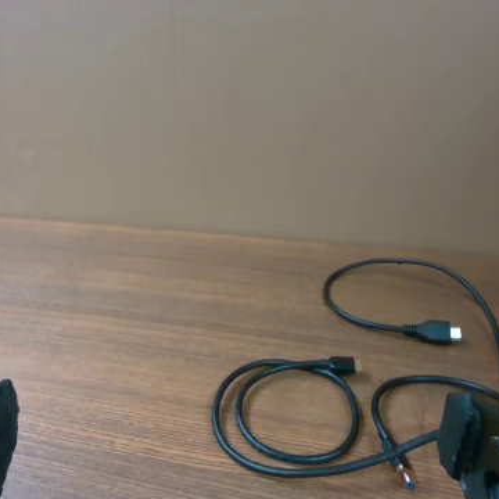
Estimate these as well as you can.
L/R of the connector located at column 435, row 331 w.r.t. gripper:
right
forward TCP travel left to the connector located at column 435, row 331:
27.4 cm
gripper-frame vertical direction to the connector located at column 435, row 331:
down
